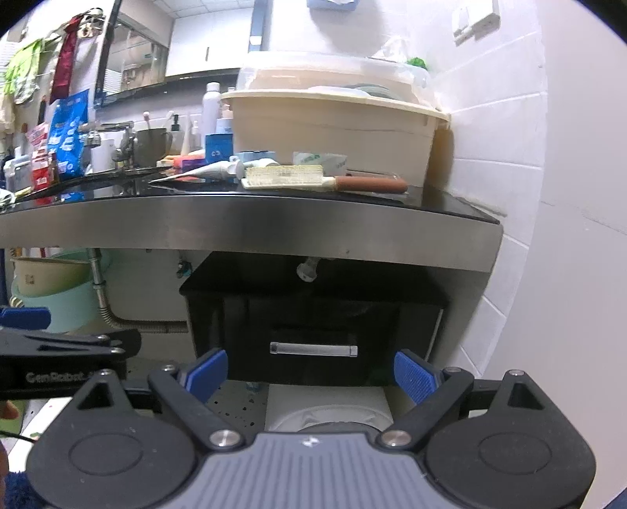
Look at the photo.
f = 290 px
<question>Give a pixel on a silver handle, and its distance along the optical axis in cm.</question>
<answer>(313, 349), 47.6 centimeters</answer>
<question>need distance the surface at (239, 299) to the surface at (165, 220)
Tell me briefly.</question>
<answer>Looks like 18.0 centimeters.</answer>
<question>Which of the two, the surface at (74, 261) or the surface at (123, 308), is further from the camera? Tell me briefly.</question>
<answer>Probably the surface at (123, 308).</answer>
<question>From this vantage point, how far off is the white tube at pixel (211, 170)? Tell me briefly.</question>
<answer>That's 37.7 centimeters.</answer>
<question>What's the camera depth reading for the beige plastic tub at pixel (333, 129)? Tell me briefly.</question>
<answer>47.4 centimeters or so.</answer>
